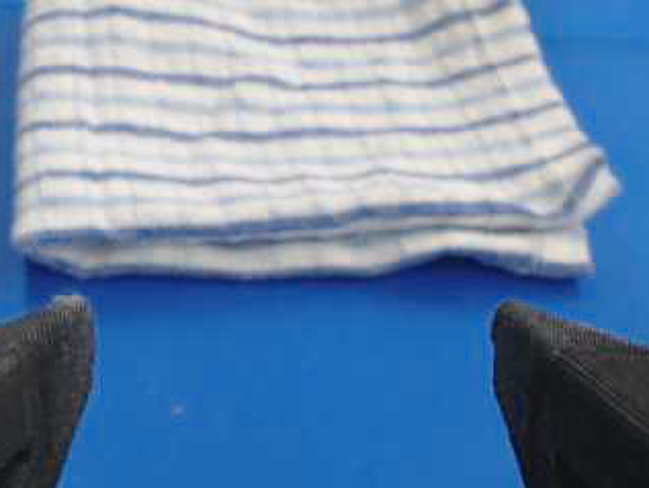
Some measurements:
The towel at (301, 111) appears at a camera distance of 43.4 cm.
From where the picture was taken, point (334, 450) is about 34.7 cm away.
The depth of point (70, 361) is 15.5 cm.
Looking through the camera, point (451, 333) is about 38.4 cm away.
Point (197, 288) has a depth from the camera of 38.4 cm.
